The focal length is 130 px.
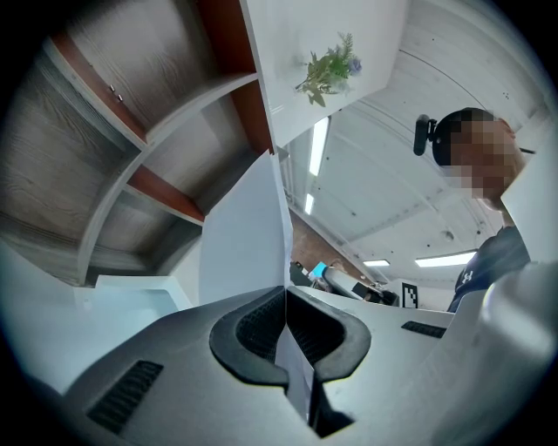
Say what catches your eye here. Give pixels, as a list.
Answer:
- paper (243, 235)

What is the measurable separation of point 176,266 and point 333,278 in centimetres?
43.3

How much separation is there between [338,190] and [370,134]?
1553 mm

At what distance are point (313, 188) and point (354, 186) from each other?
4.554 ft

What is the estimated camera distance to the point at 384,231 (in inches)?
98.56

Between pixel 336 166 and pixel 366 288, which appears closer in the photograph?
pixel 366 288

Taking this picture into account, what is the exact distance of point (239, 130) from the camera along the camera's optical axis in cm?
33.2

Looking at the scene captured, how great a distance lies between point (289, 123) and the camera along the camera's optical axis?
0.44 meters

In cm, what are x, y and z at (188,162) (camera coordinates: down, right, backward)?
(-16.3, -24.9, -29.3)

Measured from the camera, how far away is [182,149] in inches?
10.08

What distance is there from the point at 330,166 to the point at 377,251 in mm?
2735

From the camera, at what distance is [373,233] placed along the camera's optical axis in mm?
2877

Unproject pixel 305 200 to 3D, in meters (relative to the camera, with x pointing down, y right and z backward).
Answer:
(-0.797, 0.825, -4.572)

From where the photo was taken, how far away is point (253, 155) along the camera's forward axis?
1.339 ft

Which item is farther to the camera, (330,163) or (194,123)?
(330,163)

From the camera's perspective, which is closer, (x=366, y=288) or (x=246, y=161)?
(x=366, y=288)

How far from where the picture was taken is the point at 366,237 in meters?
3.25

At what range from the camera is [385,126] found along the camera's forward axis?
1.13 meters
